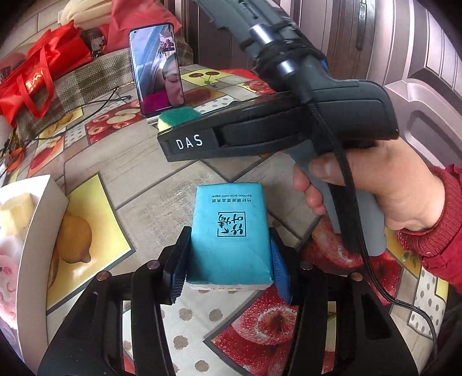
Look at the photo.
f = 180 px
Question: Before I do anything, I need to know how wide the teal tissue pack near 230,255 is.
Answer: 0.047 m

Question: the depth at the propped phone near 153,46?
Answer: 0.189 m

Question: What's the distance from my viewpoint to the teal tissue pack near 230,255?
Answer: 0.096 m

